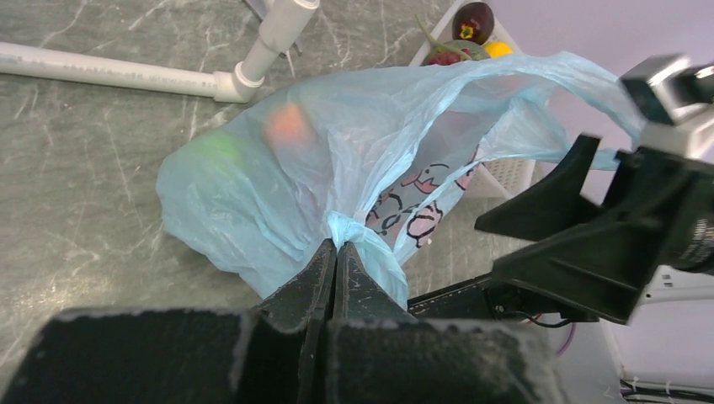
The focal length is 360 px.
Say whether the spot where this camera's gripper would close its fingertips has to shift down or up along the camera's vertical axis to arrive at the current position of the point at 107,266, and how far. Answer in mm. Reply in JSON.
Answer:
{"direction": "down", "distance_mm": 38}

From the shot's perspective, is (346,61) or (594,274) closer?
(594,274)

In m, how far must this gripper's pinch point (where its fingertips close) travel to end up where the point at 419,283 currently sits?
0.397

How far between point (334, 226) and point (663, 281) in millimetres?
759

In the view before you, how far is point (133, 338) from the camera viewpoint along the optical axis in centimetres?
3.2

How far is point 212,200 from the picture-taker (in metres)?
0.314

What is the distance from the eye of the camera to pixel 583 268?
0.221 metres

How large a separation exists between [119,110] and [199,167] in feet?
0.409

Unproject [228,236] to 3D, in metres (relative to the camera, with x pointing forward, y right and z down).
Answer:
(0.304, -0.107, 0.027)

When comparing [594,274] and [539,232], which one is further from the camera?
[539,232]

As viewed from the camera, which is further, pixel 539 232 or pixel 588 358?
pixel 588 358

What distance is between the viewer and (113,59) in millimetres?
375

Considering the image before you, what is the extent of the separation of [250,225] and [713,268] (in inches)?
13.32

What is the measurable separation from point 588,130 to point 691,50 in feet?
0.677

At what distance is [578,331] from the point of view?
71.0 cm

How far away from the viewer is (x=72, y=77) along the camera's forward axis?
33.5 cm

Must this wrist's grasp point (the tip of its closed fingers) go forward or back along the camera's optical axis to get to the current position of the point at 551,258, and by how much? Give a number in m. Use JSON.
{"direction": "forward", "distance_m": 0.076}

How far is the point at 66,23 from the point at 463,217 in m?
0.578

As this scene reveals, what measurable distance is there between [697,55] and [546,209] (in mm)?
622

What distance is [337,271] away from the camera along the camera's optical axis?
4.25 inches

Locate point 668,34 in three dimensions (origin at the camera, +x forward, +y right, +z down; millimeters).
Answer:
(675, 586, -319)

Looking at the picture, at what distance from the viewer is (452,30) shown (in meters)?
0.636

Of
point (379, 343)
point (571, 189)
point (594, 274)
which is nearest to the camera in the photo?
point (379, 343)

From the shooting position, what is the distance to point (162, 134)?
38.2 centimetres

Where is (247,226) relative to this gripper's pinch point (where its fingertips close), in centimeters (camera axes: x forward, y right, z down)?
(16.3, -8.8, 0.2)

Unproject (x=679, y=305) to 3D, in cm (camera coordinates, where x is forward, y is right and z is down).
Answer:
(69.3, 62.5, 19.6)

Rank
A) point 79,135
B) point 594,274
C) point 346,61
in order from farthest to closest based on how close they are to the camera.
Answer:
1. point 346,61
2. point 79,135
3. point 594,274
